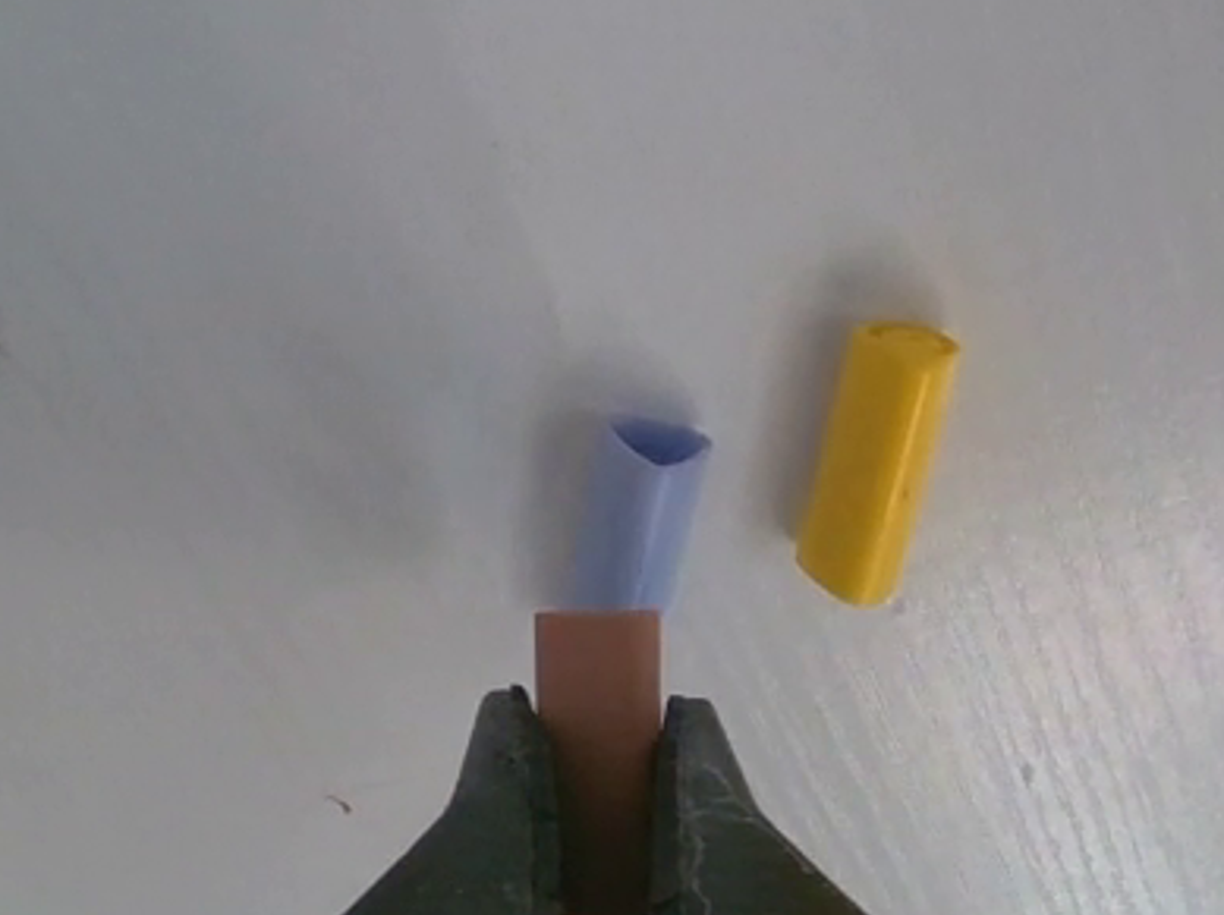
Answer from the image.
**Question:** What's the camera depth reading for the yellow cap near (879, 441)?
A: 429mm
B: 252mm
C: 148mm
**Answer:** C

**Question:** How long is the yellow cap near (879, 441) in actual size?
A: 32mm
B: 8mm
C: 16mm
**Answer:** A

**Question:** What's the yellow cap near (879, 441)'s width?
**Answer:** 12mm

